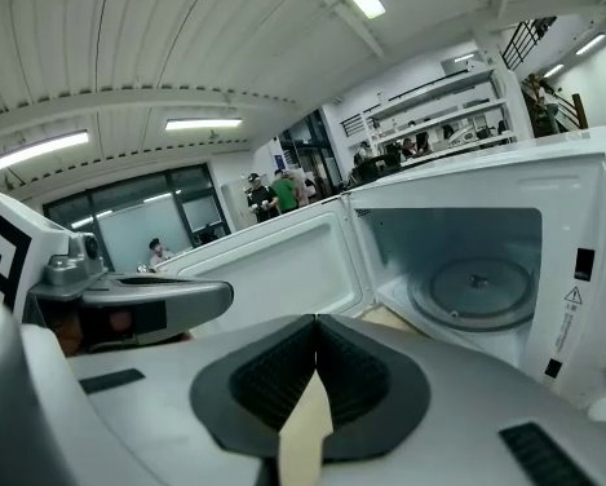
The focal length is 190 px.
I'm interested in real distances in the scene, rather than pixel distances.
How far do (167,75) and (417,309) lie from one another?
9.487ft

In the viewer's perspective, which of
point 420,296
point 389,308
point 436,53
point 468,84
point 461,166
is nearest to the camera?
point 461,166

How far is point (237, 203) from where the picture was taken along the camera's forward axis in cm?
376.2

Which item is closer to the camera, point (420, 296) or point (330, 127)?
point (420, 296)

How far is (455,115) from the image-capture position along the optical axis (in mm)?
1707

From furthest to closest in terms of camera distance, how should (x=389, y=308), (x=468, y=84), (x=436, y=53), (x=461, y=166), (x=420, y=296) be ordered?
(x=436, y=53)
(x=468, y=84)
(x=389, y=308)
(x=420, y=296)
(x=461, y=166)

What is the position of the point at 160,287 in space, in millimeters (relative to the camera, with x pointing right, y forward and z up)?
(-92, 113, -31)

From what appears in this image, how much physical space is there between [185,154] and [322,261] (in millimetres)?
4365

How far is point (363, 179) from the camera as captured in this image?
1.202 meters

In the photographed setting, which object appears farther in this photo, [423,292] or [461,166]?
[423,292]

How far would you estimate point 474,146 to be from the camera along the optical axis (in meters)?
1.866

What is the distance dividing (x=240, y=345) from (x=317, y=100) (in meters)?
4.092

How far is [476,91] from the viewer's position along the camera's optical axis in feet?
5.417

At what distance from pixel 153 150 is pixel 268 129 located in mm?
2457

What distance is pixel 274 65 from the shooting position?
2024 millimetres

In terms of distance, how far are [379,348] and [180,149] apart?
459.3 cm

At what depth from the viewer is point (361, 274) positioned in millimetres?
378

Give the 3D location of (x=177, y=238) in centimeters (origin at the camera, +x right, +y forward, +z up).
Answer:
(-256.6, 370.1, 3.9)

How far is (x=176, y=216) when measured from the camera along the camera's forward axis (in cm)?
367.5

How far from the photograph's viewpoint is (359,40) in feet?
5.894

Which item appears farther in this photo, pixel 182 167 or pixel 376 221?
pixel 182 167

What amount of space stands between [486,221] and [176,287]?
0.515 meters

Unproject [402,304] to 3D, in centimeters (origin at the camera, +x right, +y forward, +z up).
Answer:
(17.0, 31.5, -11.1)
